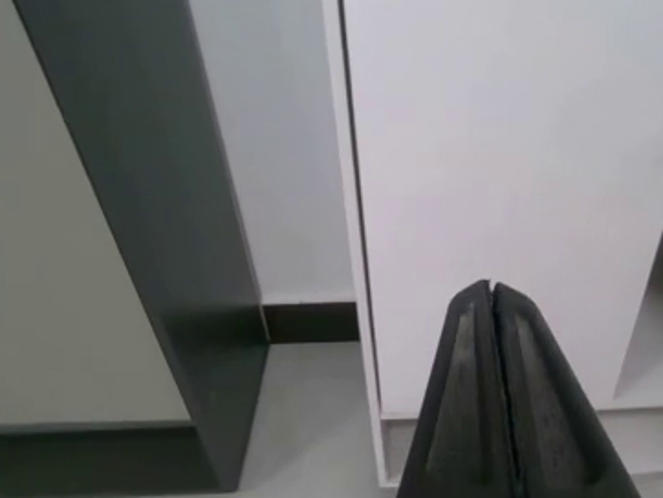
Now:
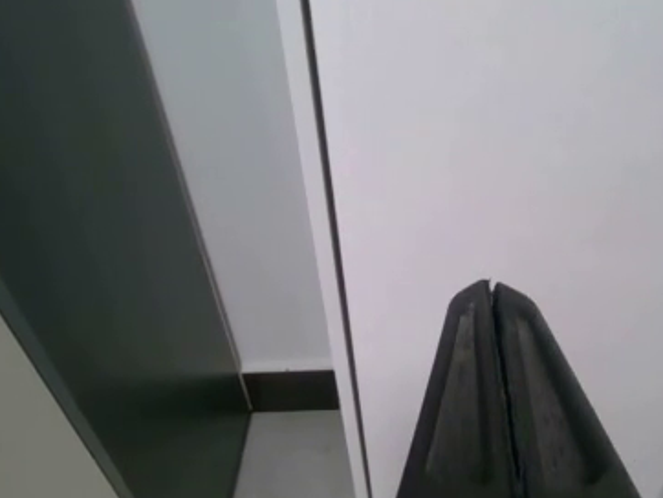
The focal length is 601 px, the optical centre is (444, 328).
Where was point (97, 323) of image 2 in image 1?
[158, 224]
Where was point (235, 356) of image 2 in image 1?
[256, 288]
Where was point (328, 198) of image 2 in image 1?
[347, 98]
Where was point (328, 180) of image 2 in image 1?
[347, 83]
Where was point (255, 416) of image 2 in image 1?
[273, 347]
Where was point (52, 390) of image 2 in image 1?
[127, 268]
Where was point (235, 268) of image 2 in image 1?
[259, 208]
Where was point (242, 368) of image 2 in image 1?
[262, 300]
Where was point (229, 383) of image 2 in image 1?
[251, 314]
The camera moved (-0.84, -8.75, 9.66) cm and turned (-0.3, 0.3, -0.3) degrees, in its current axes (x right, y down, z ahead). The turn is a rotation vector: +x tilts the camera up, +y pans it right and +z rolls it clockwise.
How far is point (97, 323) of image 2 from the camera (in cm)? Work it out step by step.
In image 1: (158, 224)
Lens distortion: small
Corrected for the turn = (158, 224) rotated by (0.3, -0.3, 0.3) degrees = (154, 219)
Shift in y = 219 - 323 = -104 px
Pixels from centre = 219 - 328 = -109 px
Depth = (focal length × move down - pixels from centre × move ahead) / shift = (601 × (-8.75) - (-109) × 9.66) / (-104) = (-5258.75 - (-1052.94)) / (-104) = -4205.81 / (-104) = 40.4 cm
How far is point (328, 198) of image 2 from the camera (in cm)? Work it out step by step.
In image 1: (347, 98)
Lens distortion: small
Corrected for the turn = (347, 98) rotated by (0.3, -0.3, 0.3) degrees = (345, 94)
Shift in y = 94 - 198 = -104 px
Pixels from centre = 94 - 328 = -234 px
Depth = (focal length × move down - pixels from centre × move ahead) / shift = (601 × (-8.75) - (-234) × 9.66) / (-104) = (-5258.75 - (-2260.44)) / (-104) = -2998.31 / (-104) = 28.8 cm
